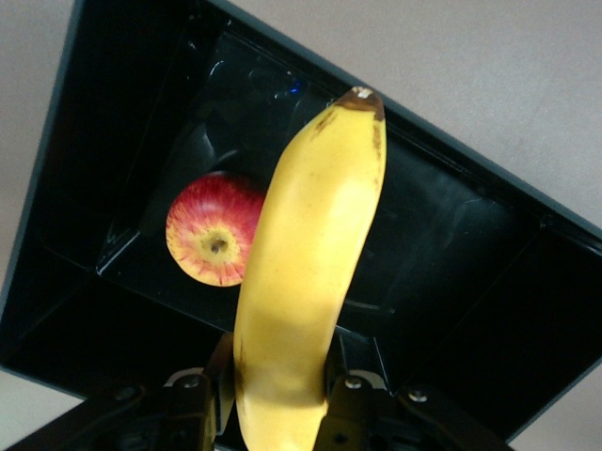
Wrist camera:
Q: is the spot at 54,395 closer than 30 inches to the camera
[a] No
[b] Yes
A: b
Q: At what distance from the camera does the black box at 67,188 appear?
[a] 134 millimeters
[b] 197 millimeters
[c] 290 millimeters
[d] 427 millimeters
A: b
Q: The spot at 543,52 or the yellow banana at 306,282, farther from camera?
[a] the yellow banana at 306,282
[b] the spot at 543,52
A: b
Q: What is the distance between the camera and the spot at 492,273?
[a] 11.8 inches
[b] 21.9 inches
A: a
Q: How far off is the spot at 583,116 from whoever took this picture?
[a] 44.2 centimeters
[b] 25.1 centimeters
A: b
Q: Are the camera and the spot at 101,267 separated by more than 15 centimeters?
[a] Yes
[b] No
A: a
